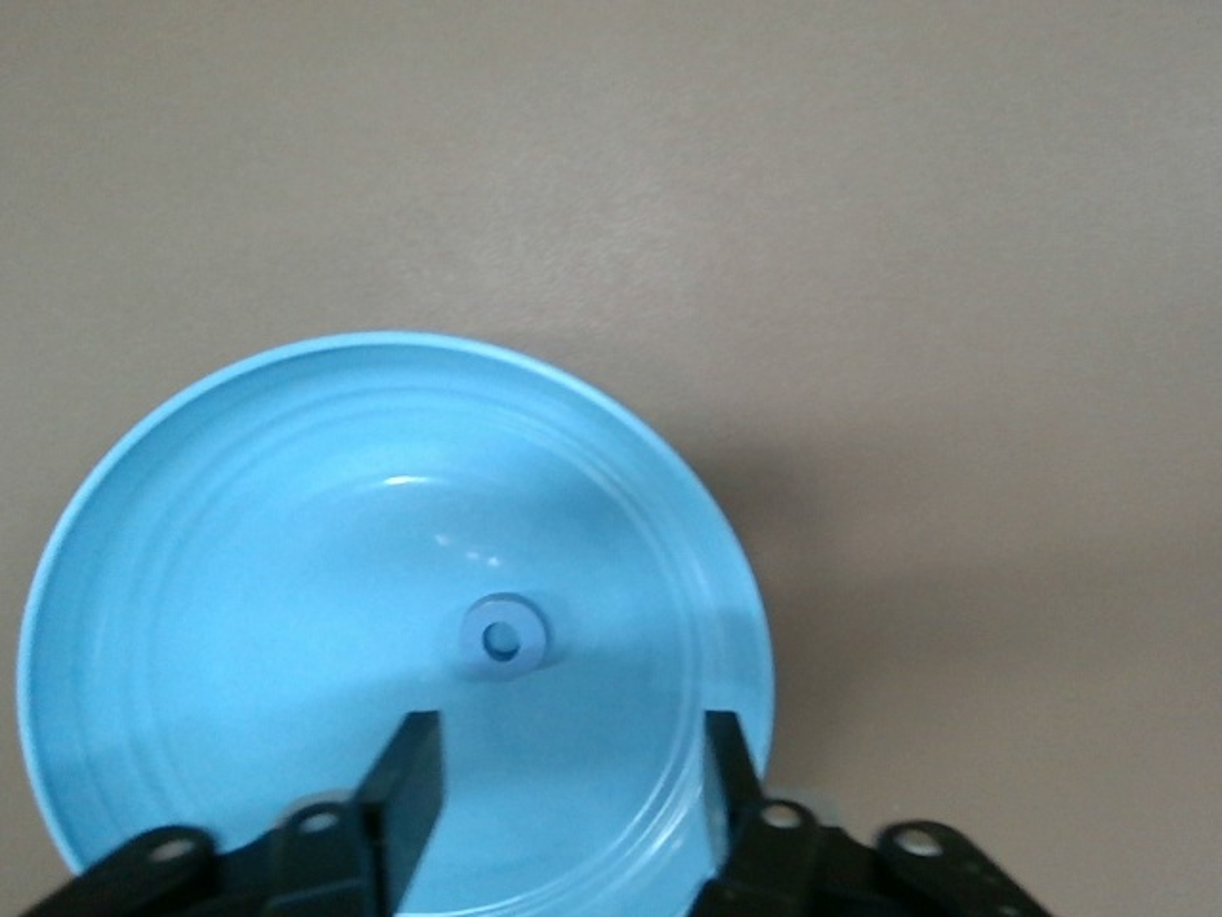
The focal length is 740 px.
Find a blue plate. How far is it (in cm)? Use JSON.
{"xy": [189, 574], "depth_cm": 20.2}
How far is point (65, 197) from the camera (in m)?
0.20
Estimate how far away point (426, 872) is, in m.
0.21
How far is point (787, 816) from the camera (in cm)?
11.3
